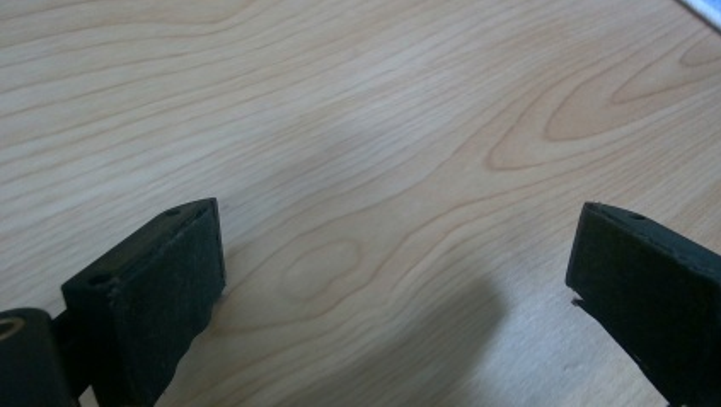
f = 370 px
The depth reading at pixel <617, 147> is one hundred thirty-nine millimetres.
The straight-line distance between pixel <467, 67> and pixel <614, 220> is eighty-seven millimetres.
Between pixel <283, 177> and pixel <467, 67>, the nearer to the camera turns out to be pixel <283, 177>.
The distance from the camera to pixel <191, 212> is seventy-six millimetres.
